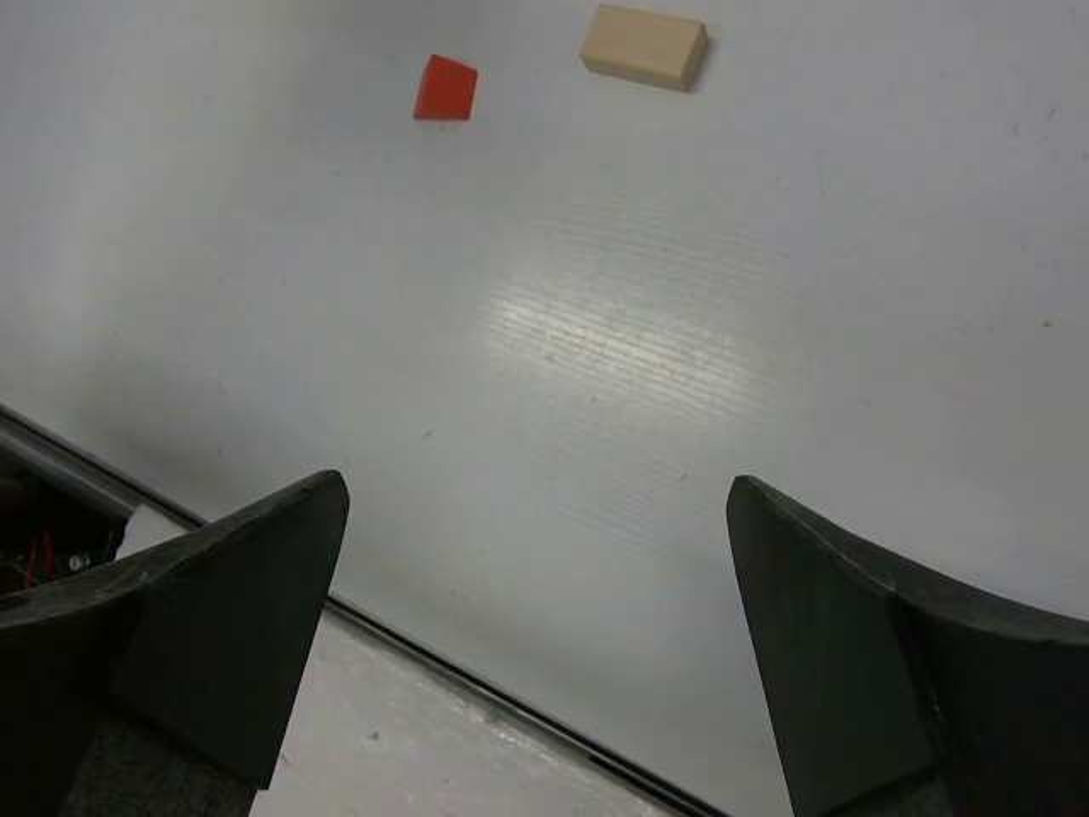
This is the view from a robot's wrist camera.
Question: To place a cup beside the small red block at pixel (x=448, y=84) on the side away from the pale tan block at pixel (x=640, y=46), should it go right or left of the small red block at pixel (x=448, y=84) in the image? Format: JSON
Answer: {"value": "left"}

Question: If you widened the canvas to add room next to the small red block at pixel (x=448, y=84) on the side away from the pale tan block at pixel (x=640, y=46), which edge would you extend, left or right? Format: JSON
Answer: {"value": "left"}

